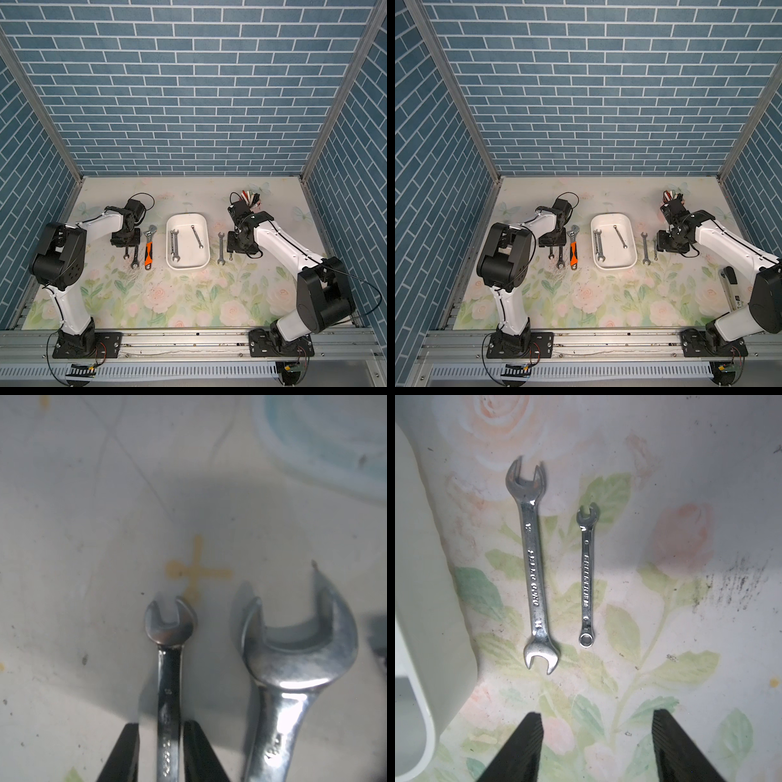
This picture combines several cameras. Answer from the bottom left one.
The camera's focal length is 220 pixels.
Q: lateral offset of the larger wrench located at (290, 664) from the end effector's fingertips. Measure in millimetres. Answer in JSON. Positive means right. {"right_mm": 47}
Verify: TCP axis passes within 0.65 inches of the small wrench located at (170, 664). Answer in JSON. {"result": false}
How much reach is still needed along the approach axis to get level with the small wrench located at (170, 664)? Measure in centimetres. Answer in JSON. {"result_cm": 0.6}
